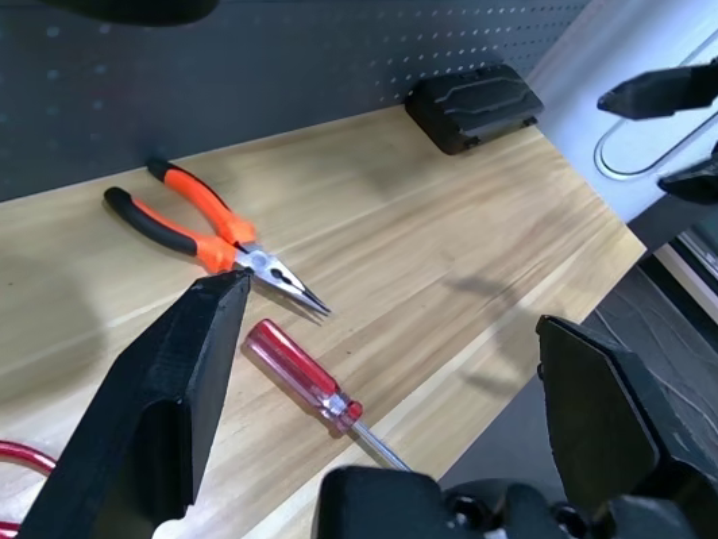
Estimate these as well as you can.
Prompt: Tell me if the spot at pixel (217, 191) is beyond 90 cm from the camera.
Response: no

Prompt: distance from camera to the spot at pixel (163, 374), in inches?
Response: about 3.3 in

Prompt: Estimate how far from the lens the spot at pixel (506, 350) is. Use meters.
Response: about 0.430 m

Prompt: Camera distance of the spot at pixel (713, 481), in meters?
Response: about 0.078 m

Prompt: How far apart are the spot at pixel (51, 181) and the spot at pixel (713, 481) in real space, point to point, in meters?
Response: about 0.353 m

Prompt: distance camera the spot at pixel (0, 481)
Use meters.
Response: about 0.240 m

